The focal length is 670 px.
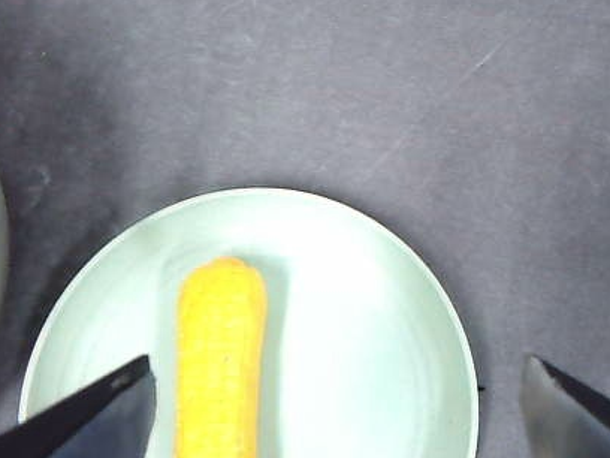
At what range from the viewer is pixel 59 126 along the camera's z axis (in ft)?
1.23

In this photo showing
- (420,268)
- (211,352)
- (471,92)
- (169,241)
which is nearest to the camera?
(211,352)

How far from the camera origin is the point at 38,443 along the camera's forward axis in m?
0.09

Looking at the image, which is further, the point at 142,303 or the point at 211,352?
the point at 142,303

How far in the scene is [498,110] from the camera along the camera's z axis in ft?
1.20

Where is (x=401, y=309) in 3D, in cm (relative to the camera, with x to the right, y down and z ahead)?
(4.7, 3.9, 32.2)

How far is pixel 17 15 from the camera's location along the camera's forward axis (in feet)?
1.31

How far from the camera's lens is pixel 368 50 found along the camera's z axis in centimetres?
38.3

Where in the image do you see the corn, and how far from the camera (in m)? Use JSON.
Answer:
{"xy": [219, 415], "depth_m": 0.282}

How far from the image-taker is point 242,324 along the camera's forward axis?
0.30 metres

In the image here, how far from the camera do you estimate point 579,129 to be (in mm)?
361

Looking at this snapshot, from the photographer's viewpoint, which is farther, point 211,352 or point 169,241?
point 169,241

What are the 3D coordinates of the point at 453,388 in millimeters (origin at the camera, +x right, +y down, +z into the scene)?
(68, 73, 303)

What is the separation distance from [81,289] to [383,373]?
14.7 cm

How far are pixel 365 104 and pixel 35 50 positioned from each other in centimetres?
18.8

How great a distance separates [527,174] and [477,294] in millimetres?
72

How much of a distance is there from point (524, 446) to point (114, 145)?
0.847ft

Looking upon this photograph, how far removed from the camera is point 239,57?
385 mm
